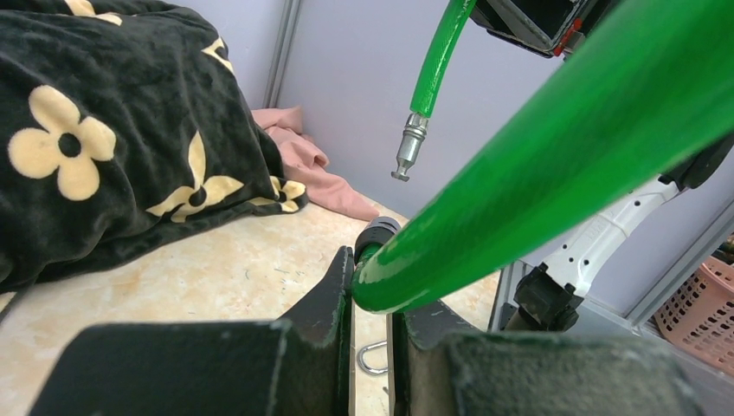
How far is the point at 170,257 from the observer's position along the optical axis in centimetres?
53.2

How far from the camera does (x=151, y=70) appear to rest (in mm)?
483

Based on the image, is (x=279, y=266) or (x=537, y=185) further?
(x=279, y=266)

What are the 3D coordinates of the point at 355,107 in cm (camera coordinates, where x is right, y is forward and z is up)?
(-4.5, 93.9, 25.1)

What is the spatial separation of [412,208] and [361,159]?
18.3cm

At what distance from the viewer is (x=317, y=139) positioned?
101.4 cm

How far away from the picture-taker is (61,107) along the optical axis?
38.0cm

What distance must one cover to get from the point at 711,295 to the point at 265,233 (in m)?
0.877

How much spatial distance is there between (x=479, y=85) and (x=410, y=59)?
165 millimetres

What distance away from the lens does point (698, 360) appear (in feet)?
2.558

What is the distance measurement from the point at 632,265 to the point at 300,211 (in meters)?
0.716

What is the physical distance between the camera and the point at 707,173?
1.511 ft

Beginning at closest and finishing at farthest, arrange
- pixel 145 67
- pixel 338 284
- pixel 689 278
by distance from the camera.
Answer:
1. pixel 338 284
2. pixel 145 67
3. pixel 689 278

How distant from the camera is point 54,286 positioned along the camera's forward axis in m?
0.434

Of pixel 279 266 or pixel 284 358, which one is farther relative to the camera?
pixel 279 266

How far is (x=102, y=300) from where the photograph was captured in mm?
439

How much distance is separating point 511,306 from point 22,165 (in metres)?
0.736

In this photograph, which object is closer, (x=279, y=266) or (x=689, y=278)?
(x=279, y=266)

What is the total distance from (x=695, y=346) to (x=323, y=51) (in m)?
1.056

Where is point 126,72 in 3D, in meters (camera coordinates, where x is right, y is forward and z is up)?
(-0.302, 0.455, 0.166)

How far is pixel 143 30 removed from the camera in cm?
50.8

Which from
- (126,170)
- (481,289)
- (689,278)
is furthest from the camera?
(689,278)

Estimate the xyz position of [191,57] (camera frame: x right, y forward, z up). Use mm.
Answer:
(-269, 551, 223)
